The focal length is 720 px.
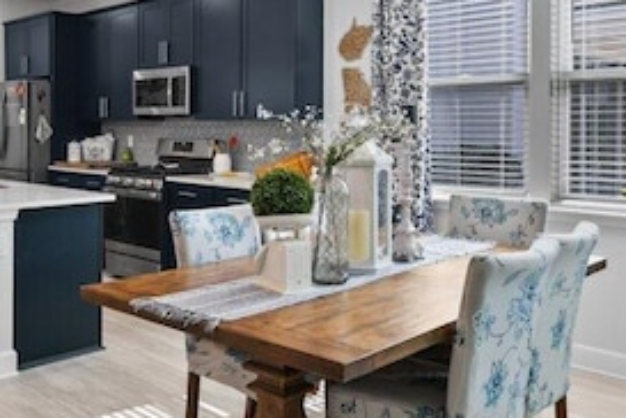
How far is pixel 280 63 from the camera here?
5060 millimetres

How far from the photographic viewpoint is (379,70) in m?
4.65

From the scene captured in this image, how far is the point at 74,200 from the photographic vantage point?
3.73m

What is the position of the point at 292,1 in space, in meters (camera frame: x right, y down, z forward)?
(-0.15, -1.44, 4.93)

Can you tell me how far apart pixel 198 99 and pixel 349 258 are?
336cm

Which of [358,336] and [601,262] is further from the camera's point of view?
[601,262]

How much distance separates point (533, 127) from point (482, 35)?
63 centimetres

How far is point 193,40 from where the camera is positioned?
559 centimetres

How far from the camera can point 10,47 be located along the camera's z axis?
697cm

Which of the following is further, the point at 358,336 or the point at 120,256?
the point at 120,256

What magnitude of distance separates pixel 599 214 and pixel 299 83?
199 centimetres

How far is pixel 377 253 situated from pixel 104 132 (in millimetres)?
4874

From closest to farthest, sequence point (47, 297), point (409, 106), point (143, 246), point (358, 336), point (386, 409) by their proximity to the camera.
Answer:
point (358, 336) → point (386, 409) → point (47, 297) → point (409, 106) → point (143, 246)

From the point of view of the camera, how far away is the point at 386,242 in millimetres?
2858

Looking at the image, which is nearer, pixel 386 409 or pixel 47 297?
pixel 386 409

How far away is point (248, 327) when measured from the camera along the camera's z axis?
76.1 inches

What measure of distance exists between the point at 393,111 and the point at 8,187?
8.14 ft

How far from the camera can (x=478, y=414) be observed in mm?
2161

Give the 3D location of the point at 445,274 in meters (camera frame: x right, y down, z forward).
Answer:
(0.44, 0.22, 2.69)

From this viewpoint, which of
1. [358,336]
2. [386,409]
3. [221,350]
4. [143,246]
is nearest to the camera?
[358,336]

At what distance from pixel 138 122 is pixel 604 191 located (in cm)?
400

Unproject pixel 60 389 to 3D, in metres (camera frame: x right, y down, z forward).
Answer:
(-1.22, 0.87, 3.45)

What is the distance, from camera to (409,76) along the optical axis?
4.52 meters
